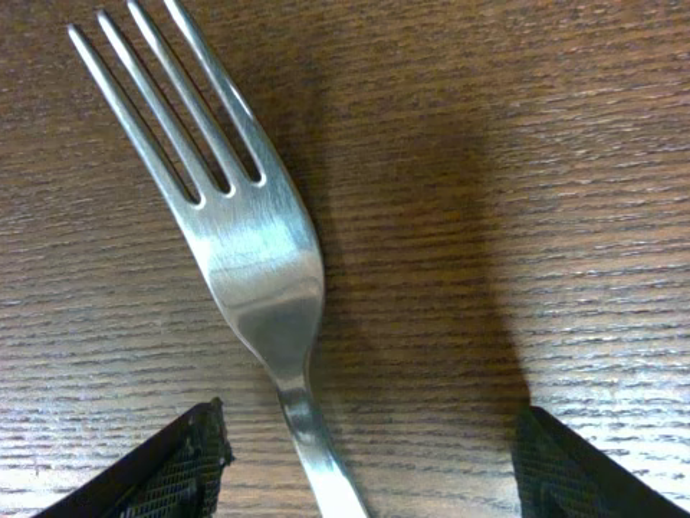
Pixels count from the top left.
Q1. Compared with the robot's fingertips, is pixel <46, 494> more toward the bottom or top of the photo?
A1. bottom

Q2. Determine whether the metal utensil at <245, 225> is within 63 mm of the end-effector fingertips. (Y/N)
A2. Y

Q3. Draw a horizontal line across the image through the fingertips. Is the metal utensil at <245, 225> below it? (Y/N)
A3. N

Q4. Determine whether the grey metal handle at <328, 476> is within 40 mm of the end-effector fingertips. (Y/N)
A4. Y

